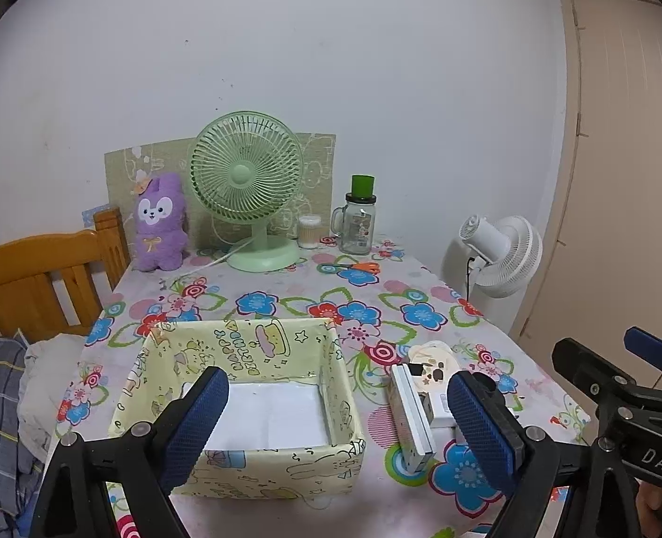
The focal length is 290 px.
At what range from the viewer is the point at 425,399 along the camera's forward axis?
0.30 meters

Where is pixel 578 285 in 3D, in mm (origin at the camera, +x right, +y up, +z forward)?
(1060, -47, 904)

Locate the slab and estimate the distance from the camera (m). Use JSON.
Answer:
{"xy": [411, 419], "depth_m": 0.245}

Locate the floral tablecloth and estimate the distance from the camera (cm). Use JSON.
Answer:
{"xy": [371, 300], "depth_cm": 51.5}

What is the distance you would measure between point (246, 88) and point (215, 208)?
1.056 ft

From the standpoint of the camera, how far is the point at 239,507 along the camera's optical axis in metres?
0.18

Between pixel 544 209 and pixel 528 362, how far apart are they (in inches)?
41.32

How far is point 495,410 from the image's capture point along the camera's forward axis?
2.90 inches

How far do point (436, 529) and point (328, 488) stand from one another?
111 mm

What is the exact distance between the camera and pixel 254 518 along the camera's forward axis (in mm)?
175

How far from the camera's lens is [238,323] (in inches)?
11.22

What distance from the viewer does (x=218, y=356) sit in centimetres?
29.4

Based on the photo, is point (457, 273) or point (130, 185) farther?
point (457, 273)

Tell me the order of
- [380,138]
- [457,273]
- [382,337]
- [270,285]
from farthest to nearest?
[457,273] > [380,138] > [270,285] > [382,337]

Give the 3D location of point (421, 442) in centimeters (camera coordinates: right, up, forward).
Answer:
(8.2, -15.7, 22.0)

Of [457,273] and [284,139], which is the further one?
[457,273]

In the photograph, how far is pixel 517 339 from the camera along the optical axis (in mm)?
1272

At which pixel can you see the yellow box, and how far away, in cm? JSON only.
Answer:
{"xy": [239, 471], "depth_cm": 15.8}

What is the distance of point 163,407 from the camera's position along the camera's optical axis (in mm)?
230

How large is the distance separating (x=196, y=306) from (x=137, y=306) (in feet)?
0.42
